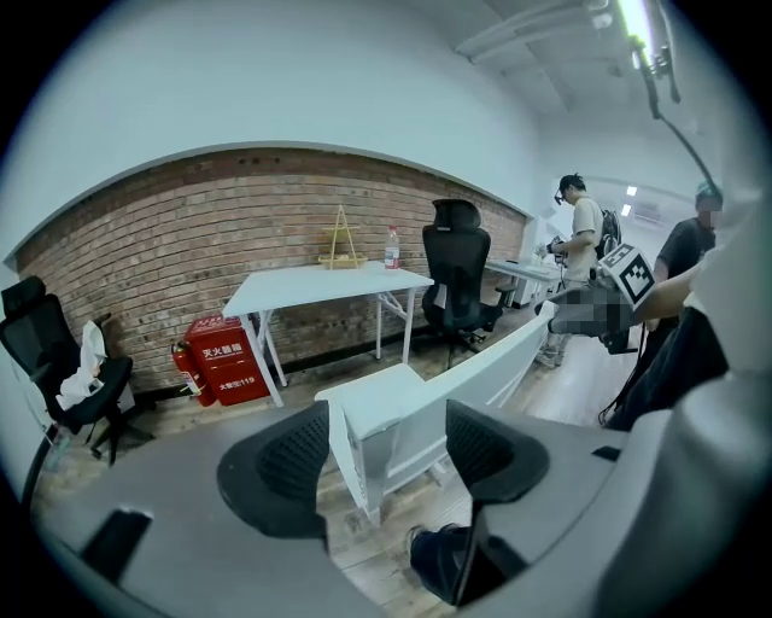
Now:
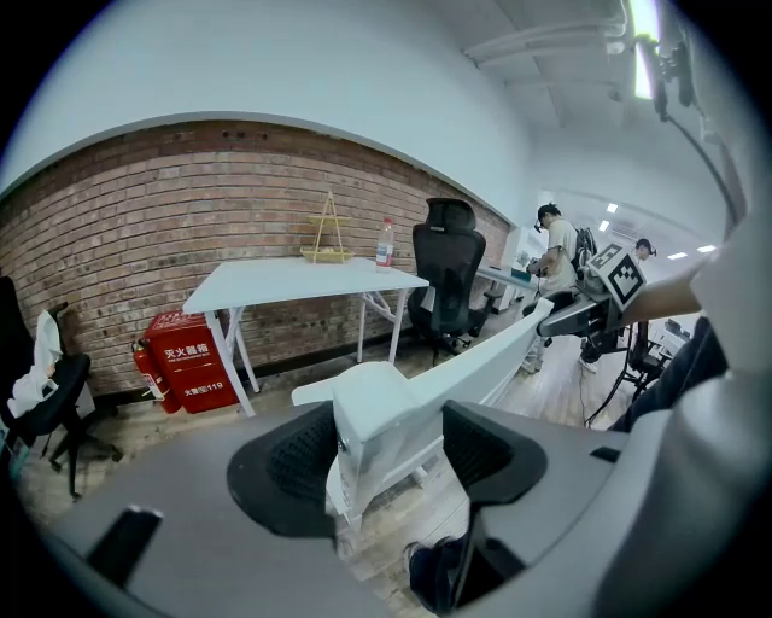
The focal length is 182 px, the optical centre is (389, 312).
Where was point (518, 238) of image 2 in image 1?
[535, 229]
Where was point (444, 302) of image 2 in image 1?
[456, 298]
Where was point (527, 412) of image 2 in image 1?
[545, 406]
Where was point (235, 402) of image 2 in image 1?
[266, 395]
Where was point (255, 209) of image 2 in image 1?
[276, 225]
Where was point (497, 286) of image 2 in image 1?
[517, 280]
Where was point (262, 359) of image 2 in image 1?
[289, 356]
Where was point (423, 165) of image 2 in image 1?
[429, 168]
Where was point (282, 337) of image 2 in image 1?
[307, 336]
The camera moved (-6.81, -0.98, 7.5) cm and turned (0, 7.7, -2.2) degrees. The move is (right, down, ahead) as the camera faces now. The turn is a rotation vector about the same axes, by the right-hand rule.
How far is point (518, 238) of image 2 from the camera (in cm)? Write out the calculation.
Match in image 1: (535, 229)
Lens distortion: too large to triangulate
Estimated depth ≈ 229.6 cm
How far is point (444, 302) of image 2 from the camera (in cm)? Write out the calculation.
Match in image 1: (456, 298)
Lens distortion: small
Without the rotation = (456, 298) rotated by (0, -7.7, 2.2) degrees = (430, 301)
Parallax in x = 430 − 444 = -14 px
Pixels from centre = 430 − 389 = 41 px
Depth = (focal length × move right − pixels from centre × move ahead) / parallax = (182 × (-6.81) − 41 × 7.5) / (-14) = (-1239.42 − 307.5) / (-14) = -1546.92 / (-14) = 110.5 cm
